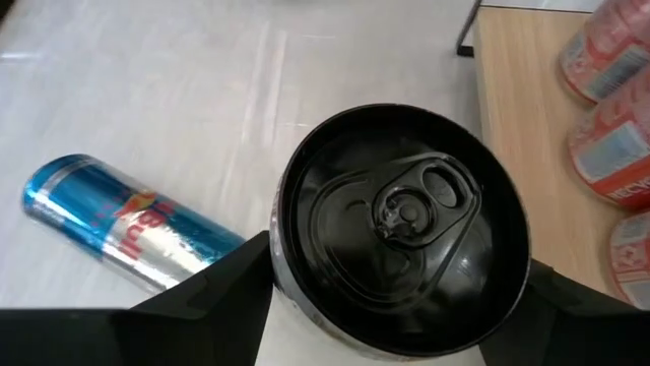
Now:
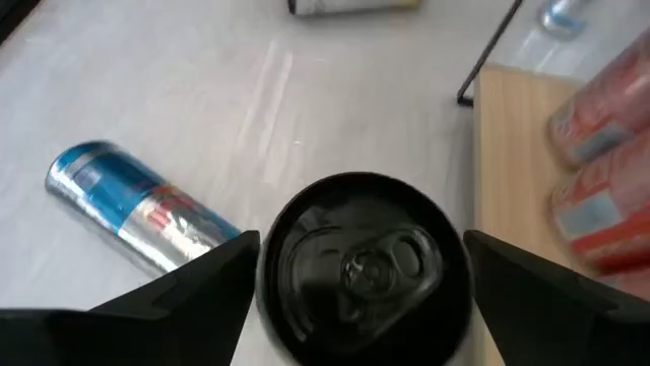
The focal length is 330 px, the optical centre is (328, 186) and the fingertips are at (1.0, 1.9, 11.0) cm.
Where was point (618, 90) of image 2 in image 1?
[634, 10]
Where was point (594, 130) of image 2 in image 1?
[611, 58]
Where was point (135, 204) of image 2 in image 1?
[118, 217]
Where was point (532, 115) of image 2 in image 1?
[539, 55]
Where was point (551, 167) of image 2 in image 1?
[566, 108]
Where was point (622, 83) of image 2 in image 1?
[636, 3]
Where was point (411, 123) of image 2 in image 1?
[410, 82]
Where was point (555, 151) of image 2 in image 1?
[568, 90]
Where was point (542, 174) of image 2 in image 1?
[556, 118]
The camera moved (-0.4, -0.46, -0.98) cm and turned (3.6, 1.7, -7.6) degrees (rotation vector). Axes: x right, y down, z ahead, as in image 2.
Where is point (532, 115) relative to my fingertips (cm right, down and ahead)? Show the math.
Same point in image 1: (539, 55)
Lens distortion: small
Corrected for the turn = (539, 55) rotated by (-3.6, -1.7, 7.6) degrees = (535, 108)
Parallax in y = 108 − 115 = -7 px, too small to triangulate
Depth by eye ≈ 25.8 cm
Right of the camera ≈ 16.2 cm
Down from the camera ≈ -5.6 cm
From the fingertips = (right, down, depth) − fingertips = (16.2, -5.6, 25.8) − (1.0, 1.9, 11.0) = (15.2, -7.5, 14.8) cm
Between the fingers? no
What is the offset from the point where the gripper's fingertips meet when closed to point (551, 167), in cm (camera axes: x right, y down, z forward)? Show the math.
Same point in image 1: (566, 108)
Lens distortion: small
Corrected for the turn = (566, 108) rotated by (-3.6, -1.7, 7.6) degrees = (556, 161)
Parallax in y = 161 − 167 = -6 px, too small to triangulate
Depth by eye ≈ 23.8 cm
Right of the camera ≈ 16.4 cm
Down from the camera ≈ -1.4 cm
From the fingertips = (right, down, depth) − fingertips = (16.4, -1.4, 23.8) − (1.0, 1.9, 11.0) = (15.4, -3.3, 12.8) cm
Between the fingers? no
